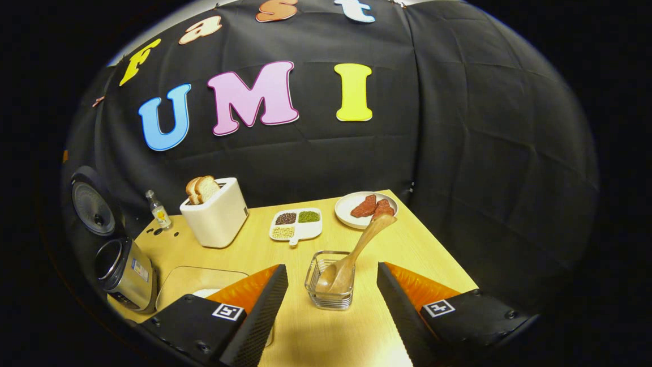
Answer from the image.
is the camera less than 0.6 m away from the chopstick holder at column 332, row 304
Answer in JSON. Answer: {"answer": true}
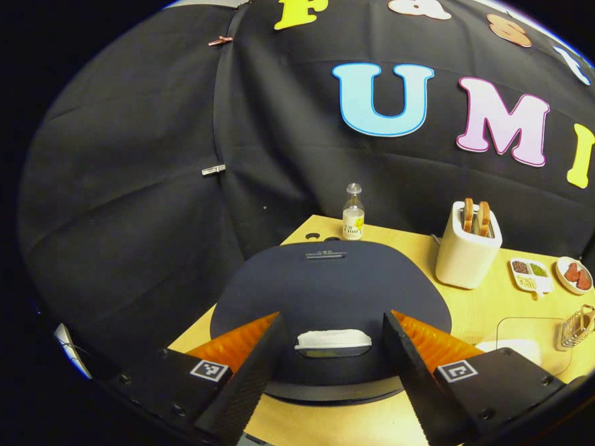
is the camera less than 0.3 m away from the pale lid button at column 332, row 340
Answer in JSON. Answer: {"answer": true}
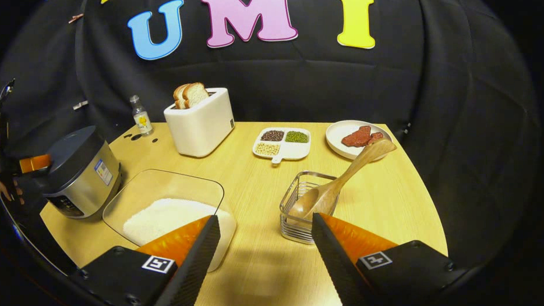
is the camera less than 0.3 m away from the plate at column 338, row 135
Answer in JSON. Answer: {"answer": false}
